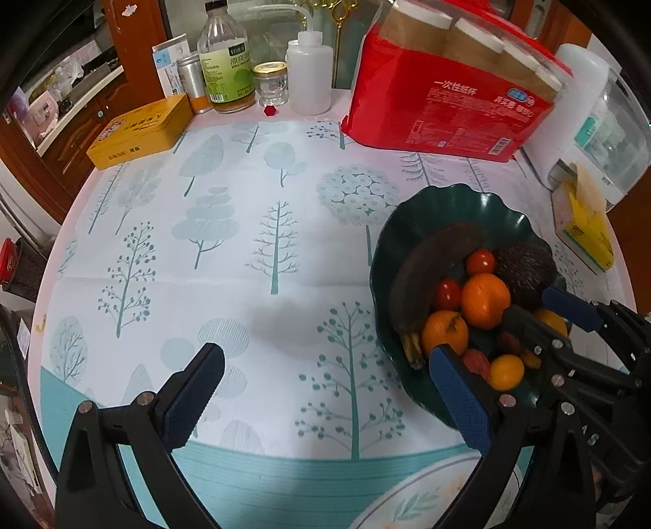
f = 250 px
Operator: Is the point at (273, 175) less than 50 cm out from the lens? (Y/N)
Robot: Y
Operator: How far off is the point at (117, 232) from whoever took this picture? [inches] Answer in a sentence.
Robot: From the lens, the point at (117, 232) is about 8.7 in away.
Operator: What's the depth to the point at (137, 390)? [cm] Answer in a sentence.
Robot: From where the picture was taken, the point at (137, 390) is about 15.9 cm away.
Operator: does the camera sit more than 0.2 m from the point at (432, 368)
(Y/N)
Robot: N
